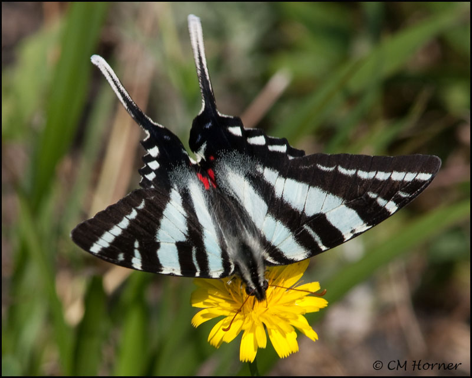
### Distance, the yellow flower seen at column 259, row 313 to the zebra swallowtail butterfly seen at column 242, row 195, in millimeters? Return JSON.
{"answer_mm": 23}

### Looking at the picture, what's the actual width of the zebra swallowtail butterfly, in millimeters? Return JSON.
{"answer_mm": 67}

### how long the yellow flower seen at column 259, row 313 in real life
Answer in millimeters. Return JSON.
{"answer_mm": 25}

